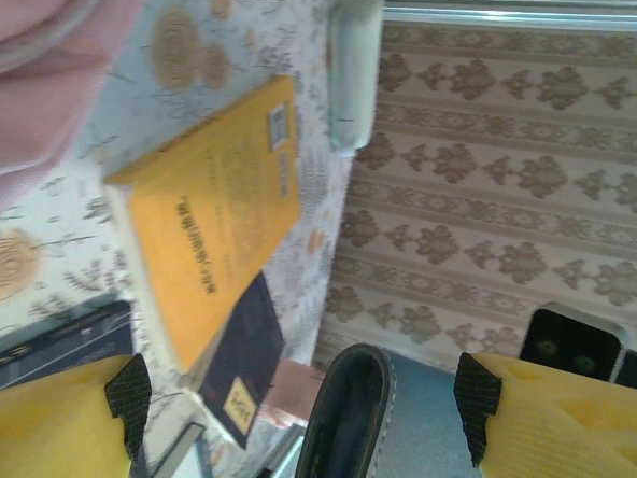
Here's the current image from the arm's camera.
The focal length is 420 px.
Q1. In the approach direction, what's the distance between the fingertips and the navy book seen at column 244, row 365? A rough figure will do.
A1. Depth-wise, along the approach, the navy book seen at column 244, row 365 lies in front of the fingers by 9 inches.

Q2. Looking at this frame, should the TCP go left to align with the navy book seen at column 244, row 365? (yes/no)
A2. yes

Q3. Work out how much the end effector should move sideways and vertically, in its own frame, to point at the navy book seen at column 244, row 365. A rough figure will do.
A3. The sideways and vertical offset from the gripper's axis to the navy book seen at column 244, row 365 is 2 inches left and 9 inches down.

